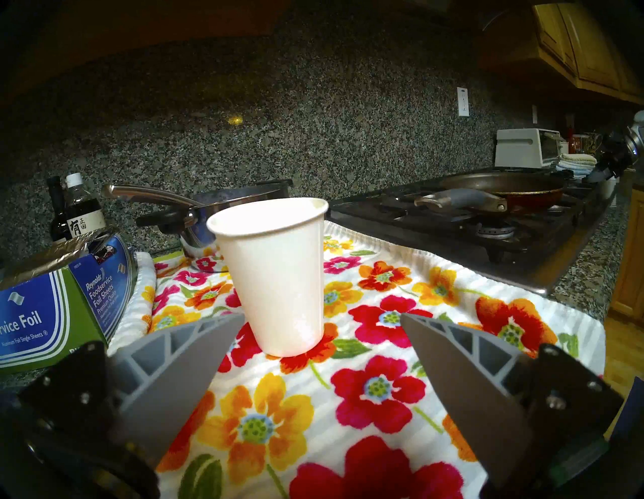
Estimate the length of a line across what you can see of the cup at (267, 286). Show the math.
True size ≈ 12.3 cm
Opposite edges: (267, 200), (267, 354)
Size in pixels = 354 - 200 = 154 px
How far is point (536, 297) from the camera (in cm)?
16.9
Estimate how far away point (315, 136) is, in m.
0.636
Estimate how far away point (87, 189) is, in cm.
43.0
